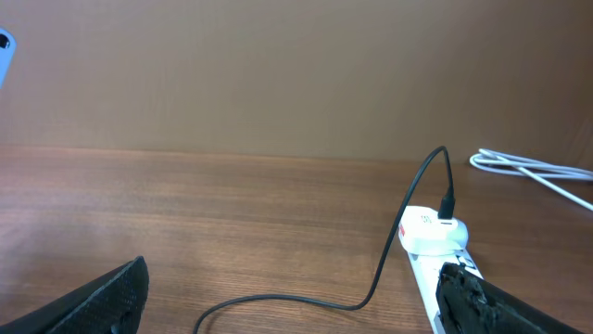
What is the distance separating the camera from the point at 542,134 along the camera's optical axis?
1.937 feet

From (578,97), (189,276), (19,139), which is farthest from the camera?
(19,139)

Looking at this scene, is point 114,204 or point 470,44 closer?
point 114,204

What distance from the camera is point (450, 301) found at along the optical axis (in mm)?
87

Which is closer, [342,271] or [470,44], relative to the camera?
[342,271]

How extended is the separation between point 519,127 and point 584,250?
0.283 meters

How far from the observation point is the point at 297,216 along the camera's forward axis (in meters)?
0.448

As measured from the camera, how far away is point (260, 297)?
1.026 ft

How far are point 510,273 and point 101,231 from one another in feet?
1.709

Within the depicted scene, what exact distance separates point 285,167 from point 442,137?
32.4 cm

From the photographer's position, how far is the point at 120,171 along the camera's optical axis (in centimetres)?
57.8

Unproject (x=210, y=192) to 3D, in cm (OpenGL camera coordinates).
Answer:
(-14.0, -4.5, -50.8)

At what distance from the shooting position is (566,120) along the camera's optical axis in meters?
0.574

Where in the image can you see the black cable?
(381,263)

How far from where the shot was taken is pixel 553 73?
0.540 m

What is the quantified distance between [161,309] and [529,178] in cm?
65.4

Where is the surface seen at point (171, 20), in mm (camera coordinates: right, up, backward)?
(-223, 266, -548)

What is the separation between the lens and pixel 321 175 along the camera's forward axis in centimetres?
57.1
